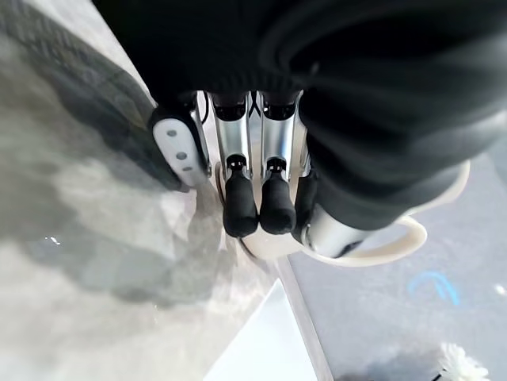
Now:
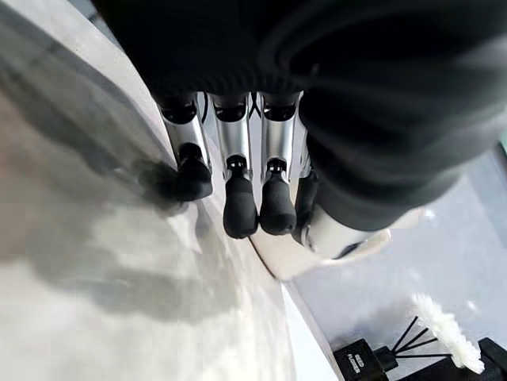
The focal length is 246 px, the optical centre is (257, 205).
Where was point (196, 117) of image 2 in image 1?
on the gripper
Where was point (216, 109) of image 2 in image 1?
on the gripper
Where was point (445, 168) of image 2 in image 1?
on the gripper
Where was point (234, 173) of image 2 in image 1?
on the gripper
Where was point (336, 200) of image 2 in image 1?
on the gripper
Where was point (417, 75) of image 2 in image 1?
on the gripper
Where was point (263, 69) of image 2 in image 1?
on the gripper
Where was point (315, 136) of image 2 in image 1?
on the gripper
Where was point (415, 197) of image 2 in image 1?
on the gripper
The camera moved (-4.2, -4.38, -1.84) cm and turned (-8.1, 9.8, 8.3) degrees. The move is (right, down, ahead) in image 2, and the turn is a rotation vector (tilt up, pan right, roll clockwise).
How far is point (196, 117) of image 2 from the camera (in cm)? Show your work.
In image 1: it moves with the camera, so can't triangulate
Estimated depth: about 11.7 cm
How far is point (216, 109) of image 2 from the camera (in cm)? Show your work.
In image 1: it moves with the camera, so can't triangulate
Estimated depth: about 12.1 cm
